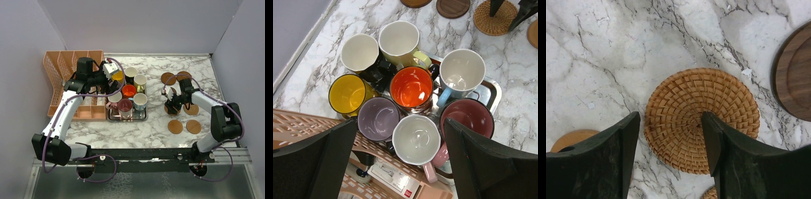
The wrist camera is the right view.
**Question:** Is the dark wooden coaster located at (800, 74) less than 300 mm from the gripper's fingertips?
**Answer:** yes

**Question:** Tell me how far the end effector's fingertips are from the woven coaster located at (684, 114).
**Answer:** approx 1.7 cm

